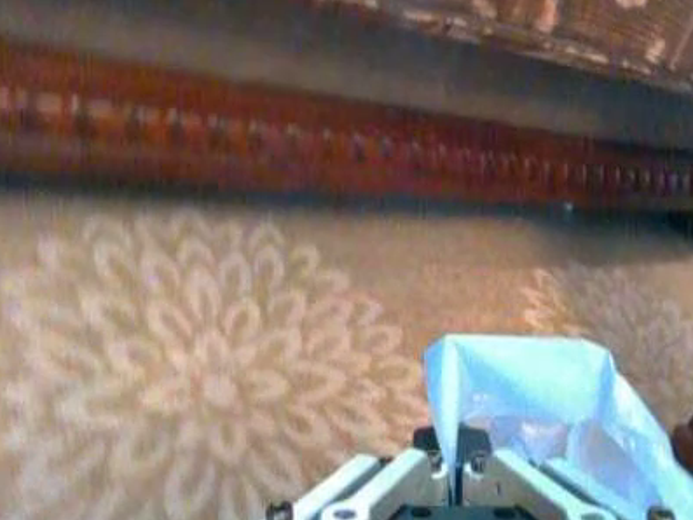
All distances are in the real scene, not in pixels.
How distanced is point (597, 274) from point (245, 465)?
65.0 cm

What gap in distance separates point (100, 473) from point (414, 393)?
11.88 inches

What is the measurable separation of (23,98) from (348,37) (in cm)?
29.6

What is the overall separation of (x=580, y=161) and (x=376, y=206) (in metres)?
0.31

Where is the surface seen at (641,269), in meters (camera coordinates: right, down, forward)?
(0.529, 0.013, 0.954)

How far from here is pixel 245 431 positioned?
20.72 inches

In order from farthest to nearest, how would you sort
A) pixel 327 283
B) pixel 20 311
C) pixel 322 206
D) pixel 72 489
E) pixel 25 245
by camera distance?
pixel 322 206, pixel 327 283, pixel 25 245, pixel 20 311, pixel 72 489

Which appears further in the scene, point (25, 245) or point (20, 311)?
point (25, 245)

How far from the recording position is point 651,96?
0.80 meters

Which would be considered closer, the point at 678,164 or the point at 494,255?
the point at 494,255

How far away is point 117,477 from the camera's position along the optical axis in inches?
18.42

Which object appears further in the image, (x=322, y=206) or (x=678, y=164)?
(x=678, y=164)

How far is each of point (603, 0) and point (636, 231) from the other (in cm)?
57.2

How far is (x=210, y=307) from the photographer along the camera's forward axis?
1.996ft

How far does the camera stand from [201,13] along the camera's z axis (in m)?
0.54

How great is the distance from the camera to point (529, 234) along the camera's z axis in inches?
35.73

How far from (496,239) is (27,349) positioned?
615 mm

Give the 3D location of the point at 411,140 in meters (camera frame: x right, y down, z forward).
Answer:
(0.080, -0.109, 0.684)

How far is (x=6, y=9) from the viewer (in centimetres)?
50.1

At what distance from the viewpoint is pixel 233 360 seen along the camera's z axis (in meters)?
0.57

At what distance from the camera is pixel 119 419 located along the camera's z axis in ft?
1.64

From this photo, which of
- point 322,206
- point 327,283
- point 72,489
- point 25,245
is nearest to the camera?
point 72,489

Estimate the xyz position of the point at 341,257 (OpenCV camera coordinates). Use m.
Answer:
(-0.004, -0.003, 0.726)
